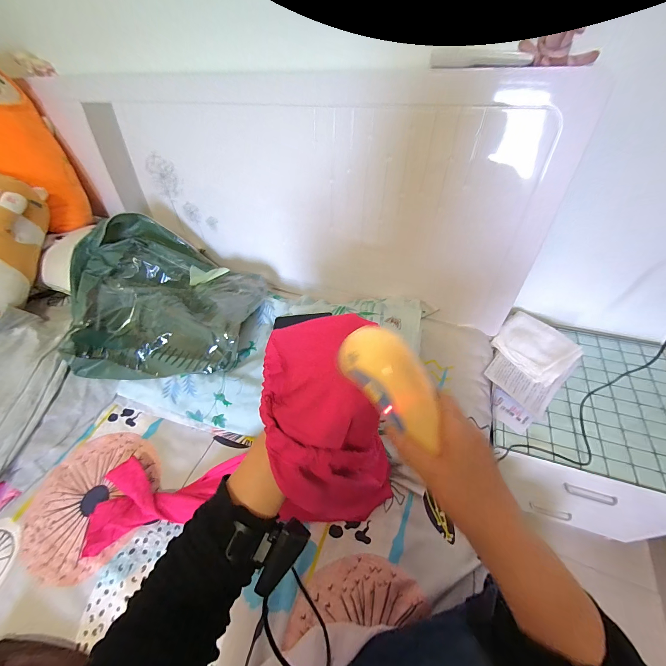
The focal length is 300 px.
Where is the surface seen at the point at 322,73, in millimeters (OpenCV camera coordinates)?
(-32, -777, 887)

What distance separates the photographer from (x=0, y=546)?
1.871ft

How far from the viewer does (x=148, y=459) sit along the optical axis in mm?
662

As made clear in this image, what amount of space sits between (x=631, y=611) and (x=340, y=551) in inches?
37.22

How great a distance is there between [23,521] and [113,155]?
0.946 meters

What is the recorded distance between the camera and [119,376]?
2.266ft

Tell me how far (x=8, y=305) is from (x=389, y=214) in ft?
3.185

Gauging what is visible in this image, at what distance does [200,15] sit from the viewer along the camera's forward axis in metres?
0.949

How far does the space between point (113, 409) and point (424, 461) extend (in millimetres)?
800

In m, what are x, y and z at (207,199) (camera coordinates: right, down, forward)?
(-0.380, -0.405, 0.901)

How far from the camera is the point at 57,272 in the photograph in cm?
90.2

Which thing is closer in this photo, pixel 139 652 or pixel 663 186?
pixel 139 652

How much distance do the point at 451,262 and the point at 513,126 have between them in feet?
0.886

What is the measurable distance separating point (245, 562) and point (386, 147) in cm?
71.5

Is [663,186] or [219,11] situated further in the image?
[219,11]

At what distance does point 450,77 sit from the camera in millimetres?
514

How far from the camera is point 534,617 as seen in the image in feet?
0.633

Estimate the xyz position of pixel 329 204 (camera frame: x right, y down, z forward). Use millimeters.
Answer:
(-8, -320, 741)

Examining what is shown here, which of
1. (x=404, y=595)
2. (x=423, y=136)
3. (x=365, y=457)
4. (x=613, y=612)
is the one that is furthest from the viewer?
(x=613, y=612)

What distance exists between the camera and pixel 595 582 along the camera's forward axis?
0.867 m

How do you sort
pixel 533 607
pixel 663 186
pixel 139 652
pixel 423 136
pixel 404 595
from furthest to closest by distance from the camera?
pixel 663 186, pixel 423 136, pixel 404 595, pixel 139 652, pixel 533 607

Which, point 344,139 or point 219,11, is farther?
point 219,11

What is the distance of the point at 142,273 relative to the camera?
31.88 inches
